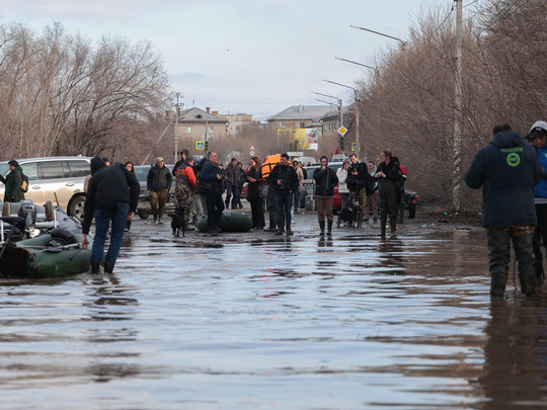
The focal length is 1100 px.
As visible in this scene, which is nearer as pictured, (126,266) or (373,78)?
(126,266)

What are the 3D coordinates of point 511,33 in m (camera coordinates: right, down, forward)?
(5.00, -3.60, 23.33)

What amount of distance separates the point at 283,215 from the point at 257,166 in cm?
351

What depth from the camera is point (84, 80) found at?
220ft

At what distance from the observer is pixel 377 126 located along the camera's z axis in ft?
194

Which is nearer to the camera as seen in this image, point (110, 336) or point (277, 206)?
point (110, 336)

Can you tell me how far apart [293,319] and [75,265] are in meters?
5.40

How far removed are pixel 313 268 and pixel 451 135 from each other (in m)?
17.2

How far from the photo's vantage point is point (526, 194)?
451 inches

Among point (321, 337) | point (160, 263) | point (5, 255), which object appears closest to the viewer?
point (321, 337)

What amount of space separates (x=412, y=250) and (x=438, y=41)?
23262 mm

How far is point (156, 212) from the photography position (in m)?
29.8

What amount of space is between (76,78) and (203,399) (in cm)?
6174

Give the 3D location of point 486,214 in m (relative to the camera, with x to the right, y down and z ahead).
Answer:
(2.23, 0.10, 11.57)

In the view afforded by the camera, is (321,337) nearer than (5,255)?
Yes

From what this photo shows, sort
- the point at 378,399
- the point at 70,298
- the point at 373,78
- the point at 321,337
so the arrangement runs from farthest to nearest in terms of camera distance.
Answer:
the point at 373,78, the point at 70,298, the point at 321,337, the point at 378,399

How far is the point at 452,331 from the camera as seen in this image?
9311 mm

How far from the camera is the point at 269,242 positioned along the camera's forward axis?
885 inches

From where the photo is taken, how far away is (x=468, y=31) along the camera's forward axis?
4178 cm

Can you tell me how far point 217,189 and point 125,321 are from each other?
14794mm

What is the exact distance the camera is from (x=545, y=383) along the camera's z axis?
23.1 ft

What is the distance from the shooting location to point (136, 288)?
13.2 m

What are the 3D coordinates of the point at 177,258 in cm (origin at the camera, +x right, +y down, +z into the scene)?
(-158, 89, 1817)
